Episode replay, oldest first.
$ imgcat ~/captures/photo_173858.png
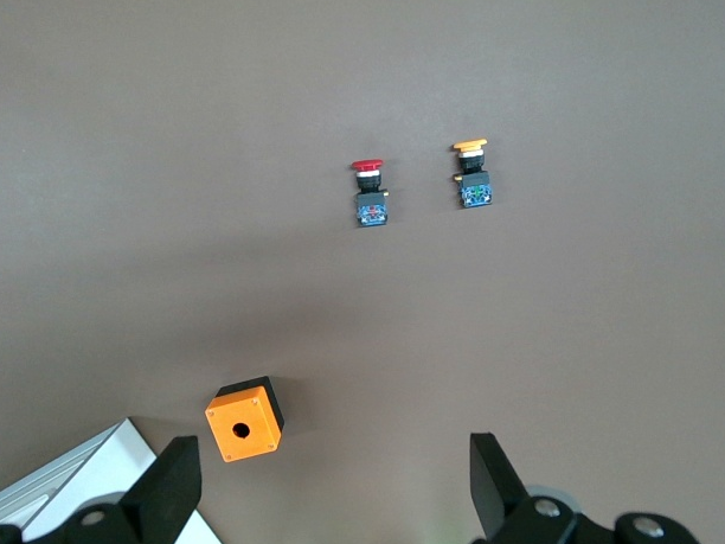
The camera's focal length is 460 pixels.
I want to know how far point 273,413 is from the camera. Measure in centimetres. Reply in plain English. The estimated depth of point 273,413 from the camera is 60.0 cm.
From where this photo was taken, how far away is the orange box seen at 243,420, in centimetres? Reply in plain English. Measured from the camera, the orange box seen at 243,420 is 57.3 cm away.
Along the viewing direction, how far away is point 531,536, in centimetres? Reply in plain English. Point 531,536 has a depth from the camera of 9.4 cm.
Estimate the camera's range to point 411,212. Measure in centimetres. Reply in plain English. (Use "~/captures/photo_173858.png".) Seen from the camera, point 411,212 lies at a depth of 57.6 cm.
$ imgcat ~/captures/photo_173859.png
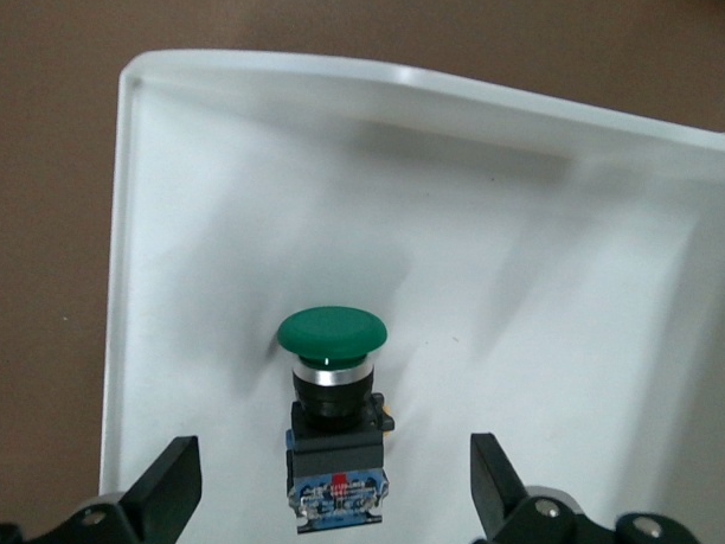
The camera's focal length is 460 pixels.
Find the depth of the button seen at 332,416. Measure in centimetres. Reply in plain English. In camera coordinates, the button seen at 332,416 has a depth of 16.2 cm.
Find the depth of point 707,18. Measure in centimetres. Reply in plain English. Point 707,18 sits 26.9 cm from the camera.
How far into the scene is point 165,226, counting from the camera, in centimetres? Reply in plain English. In camera coordinates, point 165,226 has a depth of 16.5 cm.
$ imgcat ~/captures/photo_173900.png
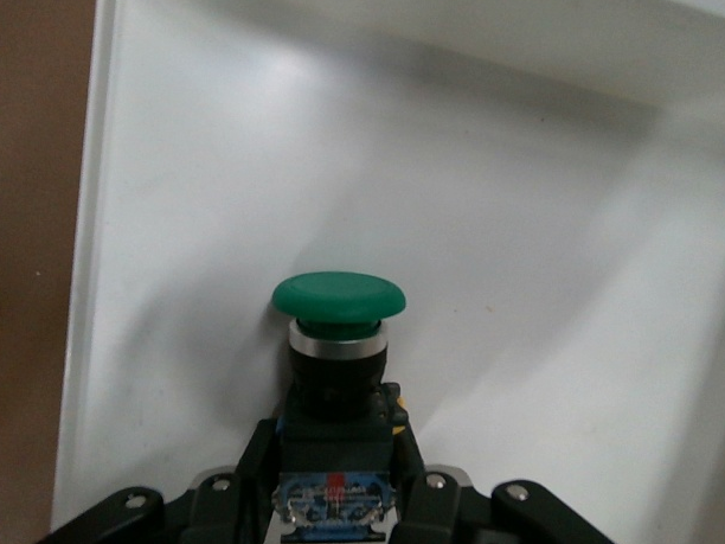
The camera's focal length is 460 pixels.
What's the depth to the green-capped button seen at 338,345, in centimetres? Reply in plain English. The green-capped button seen at 338,345 sits 12.5 cm from the camera.
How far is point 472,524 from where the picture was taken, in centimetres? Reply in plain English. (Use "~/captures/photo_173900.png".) Looking through the camera, point 472,524 is about 10.5 cm away.
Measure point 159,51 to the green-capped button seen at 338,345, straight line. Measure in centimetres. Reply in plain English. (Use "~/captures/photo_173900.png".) Measured point to point, point 159,51 and the green-capped button seen at 338,345 are 9.8 cm apart.
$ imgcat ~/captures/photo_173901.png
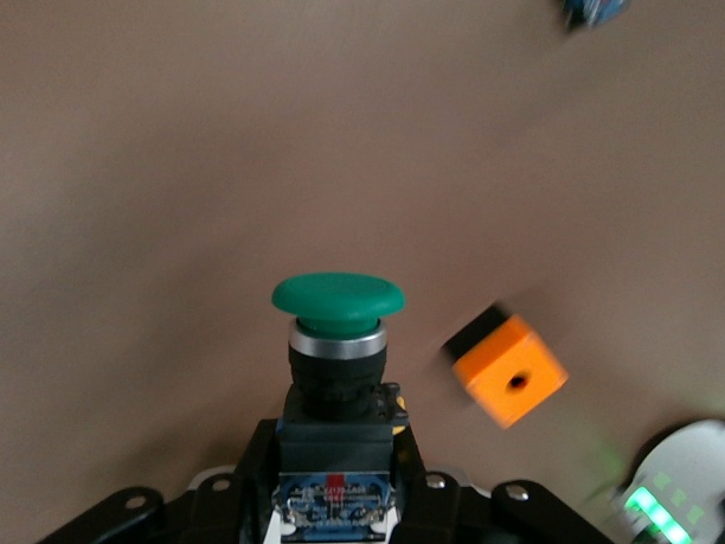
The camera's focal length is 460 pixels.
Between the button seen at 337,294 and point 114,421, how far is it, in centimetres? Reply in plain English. The 3D distance between point 114,421 and the button seen at 337,294 comes to 37.9 cm.
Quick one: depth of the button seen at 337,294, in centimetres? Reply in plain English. The button seen at 337,294 has a depth from the camera of 13.1 cm.
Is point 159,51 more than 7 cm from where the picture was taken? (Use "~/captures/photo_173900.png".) Yes
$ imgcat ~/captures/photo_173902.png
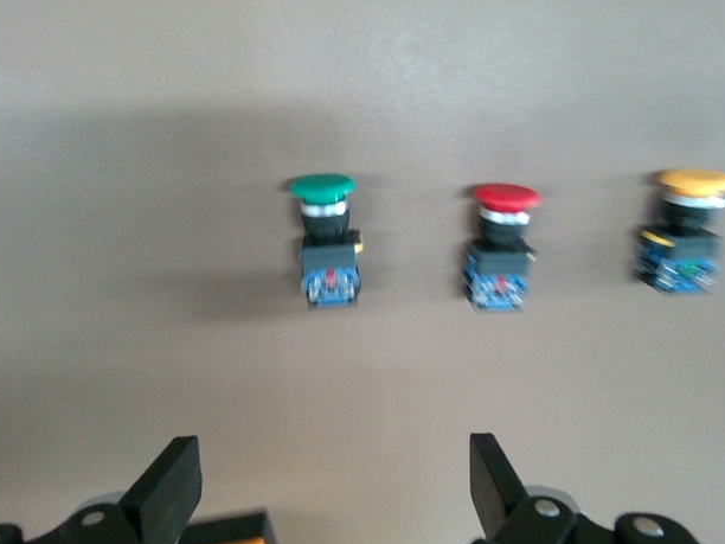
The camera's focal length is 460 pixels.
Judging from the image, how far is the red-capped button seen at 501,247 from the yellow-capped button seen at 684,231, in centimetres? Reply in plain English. A string stretched from the red-capped button seen at 501,247 to the yellow-capped button seen at 684,231 would measure 12.1 cm.
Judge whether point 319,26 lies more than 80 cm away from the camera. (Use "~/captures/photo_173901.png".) No
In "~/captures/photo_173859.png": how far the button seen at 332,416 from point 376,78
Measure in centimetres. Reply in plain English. The direct distance between the button seen at 332,416 and point 376,78 works out to 11.1 cm.
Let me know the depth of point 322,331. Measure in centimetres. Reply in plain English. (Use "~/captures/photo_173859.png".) The camera sees point 322,331 at a depth of 16.1 cm.
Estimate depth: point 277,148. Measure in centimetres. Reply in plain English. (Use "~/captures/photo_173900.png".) Seen from the camera, point 277,148 lies at a depth of 14.2 cm.
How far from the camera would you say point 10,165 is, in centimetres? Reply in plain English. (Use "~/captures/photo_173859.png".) Along the camera's viewing axis, point 10,165 is 21.4 cm out.
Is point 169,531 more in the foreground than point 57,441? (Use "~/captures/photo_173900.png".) Yes
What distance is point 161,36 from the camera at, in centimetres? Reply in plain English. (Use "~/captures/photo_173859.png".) Point 161,36 lies at roughly 21.6 cm from the camera.
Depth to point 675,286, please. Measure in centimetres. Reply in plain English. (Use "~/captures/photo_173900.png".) Seen from the camera, point 675,286 lies at a depth of 17.5 cm.
